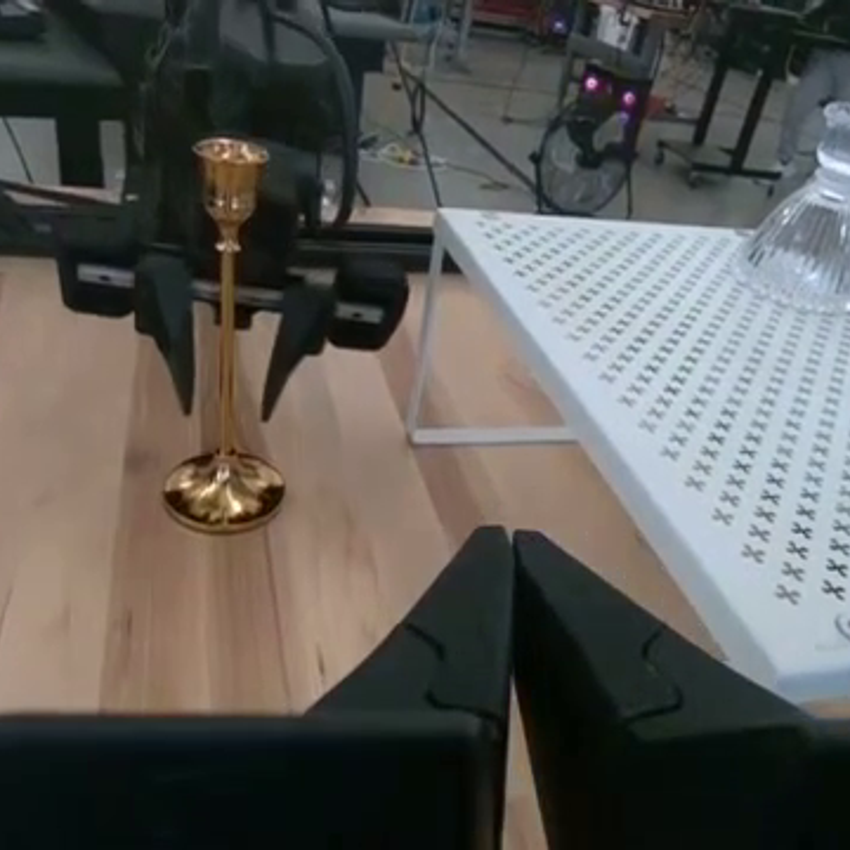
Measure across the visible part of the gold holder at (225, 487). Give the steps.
True size ≈ 19.6 cm
Edge pixels: (224, 138), (224, 532)
Size in the image = 532 - 138 = 394 px
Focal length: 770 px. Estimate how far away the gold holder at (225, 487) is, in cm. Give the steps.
Distance = focal length × true size / size in the image = 770 × 19.6 / 394 = 38.3 cm
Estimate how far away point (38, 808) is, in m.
0.03
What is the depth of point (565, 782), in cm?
7.3
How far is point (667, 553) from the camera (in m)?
0.22
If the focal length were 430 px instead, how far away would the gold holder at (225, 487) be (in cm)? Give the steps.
Distance = focal length × true size / size in the image = 430 × 19.6 / 394 = 21.4 cm
